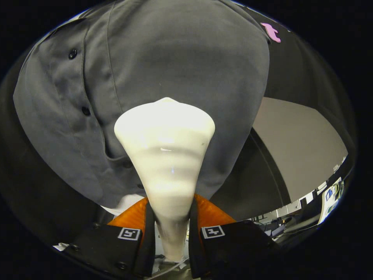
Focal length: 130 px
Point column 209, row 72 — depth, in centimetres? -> ~12.3 cm
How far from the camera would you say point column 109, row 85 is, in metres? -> ~0.117 m
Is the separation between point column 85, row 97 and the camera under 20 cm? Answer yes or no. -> yes
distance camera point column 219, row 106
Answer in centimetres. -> ~14.7 cm
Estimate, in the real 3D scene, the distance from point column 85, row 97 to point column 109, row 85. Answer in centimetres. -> ~3.9 cm
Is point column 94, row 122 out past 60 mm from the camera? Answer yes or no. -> yes
